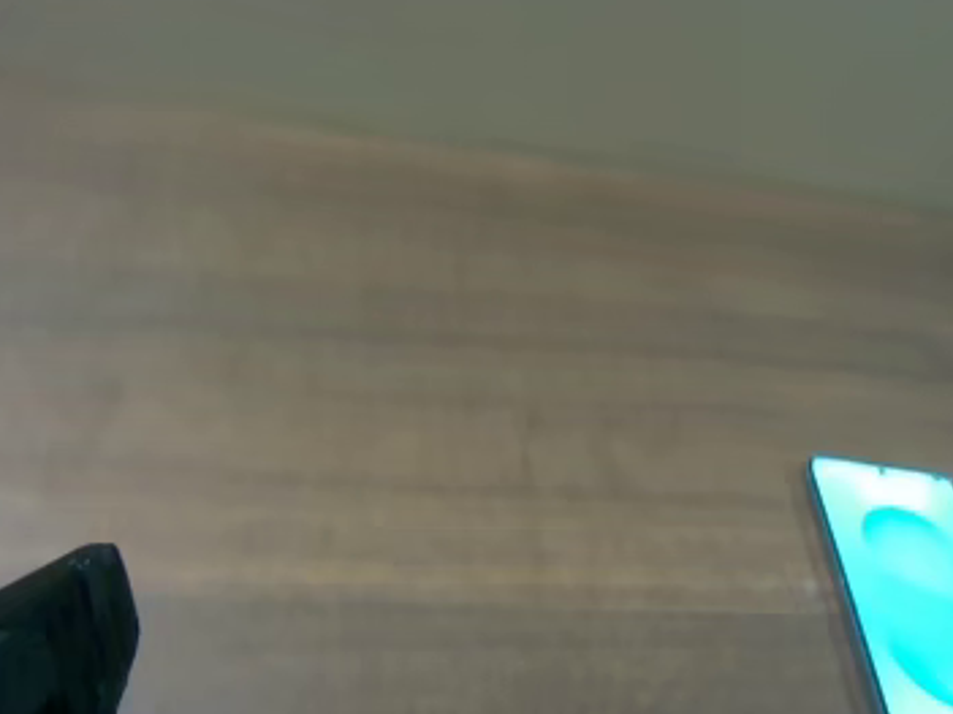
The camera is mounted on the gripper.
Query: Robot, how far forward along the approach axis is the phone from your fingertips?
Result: The phone: 0.194m.
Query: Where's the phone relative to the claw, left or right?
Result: Should be right.
